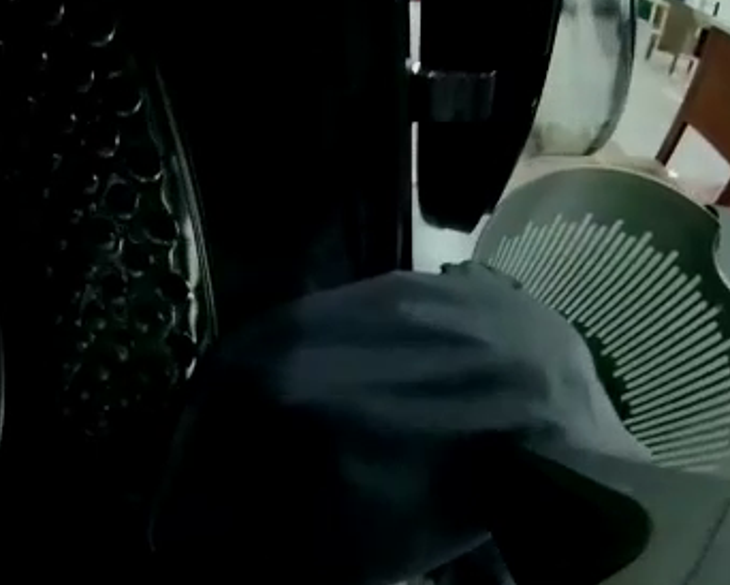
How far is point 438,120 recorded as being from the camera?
10.9 cm

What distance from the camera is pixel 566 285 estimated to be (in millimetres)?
434

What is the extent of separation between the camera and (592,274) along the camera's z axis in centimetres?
40.2

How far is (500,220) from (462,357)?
0.20 metres

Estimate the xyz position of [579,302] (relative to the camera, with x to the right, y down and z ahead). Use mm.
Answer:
(315, 14, 448)

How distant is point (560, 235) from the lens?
36.2cm

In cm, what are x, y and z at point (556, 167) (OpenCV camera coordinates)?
(18.1, -11.4, 28.1)

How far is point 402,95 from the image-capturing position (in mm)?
94

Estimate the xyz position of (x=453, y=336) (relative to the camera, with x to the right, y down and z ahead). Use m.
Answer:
(0.032, 0.016, 0.118)

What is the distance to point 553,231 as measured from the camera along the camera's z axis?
35.4cm

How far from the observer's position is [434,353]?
11.6 cm

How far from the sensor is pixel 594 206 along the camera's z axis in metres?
0.33

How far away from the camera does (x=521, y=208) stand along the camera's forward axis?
0.30 m
